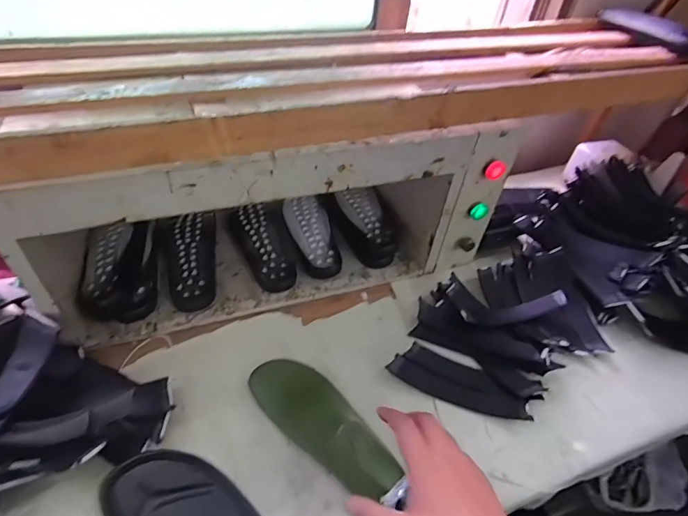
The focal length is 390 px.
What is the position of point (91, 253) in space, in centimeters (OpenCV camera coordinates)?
(-40.9, -0.8, 61.1)

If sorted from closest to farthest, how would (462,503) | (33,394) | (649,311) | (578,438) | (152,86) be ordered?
(462,503) → (152,86) → (33,394) → (578,438) → (649,311)

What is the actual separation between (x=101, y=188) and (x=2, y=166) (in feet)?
0.29

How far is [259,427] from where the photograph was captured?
1.621ft

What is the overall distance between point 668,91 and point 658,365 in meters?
0.47

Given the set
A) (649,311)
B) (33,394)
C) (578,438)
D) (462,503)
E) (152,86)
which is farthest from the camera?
(649,311)

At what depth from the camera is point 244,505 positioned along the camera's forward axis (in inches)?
14.81

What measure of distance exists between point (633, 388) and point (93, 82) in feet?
2.67

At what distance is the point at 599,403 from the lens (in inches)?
21.95

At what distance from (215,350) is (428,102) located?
44.1cm

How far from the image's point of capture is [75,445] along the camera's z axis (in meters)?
0.44

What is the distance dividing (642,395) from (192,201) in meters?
0.68

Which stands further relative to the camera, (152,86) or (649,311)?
(649,311)

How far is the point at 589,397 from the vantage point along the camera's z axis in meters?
0.56

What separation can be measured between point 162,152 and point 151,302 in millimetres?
299

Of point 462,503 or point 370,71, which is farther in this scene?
point 370,71

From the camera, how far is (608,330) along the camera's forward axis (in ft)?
2.10

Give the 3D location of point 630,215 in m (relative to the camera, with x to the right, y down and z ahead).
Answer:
(0.515, -0.079, 0.719)

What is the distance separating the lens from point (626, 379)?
1.963 ft

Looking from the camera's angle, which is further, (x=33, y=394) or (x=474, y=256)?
(x=474, y=256)

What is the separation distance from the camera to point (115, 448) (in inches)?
17.49

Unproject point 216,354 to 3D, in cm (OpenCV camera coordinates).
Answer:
(-18.5, 13.9, 56.0)

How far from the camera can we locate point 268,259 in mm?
664
